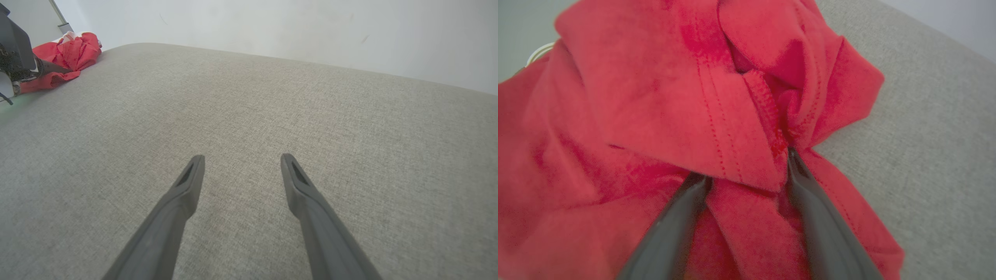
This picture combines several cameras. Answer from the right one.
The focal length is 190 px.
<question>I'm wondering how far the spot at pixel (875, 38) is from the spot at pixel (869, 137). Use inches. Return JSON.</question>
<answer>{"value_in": 2.7}</answer>
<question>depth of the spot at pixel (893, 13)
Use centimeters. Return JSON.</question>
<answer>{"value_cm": 12.0}</answer>
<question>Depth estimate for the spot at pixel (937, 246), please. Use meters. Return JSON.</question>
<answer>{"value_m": 0.071}</answer>
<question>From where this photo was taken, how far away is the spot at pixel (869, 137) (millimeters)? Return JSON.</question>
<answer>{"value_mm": 88}</answer>
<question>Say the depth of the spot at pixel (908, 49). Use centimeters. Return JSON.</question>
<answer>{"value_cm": 10.8}</answer>
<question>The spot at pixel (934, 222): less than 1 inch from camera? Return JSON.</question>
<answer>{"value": false}</answer>
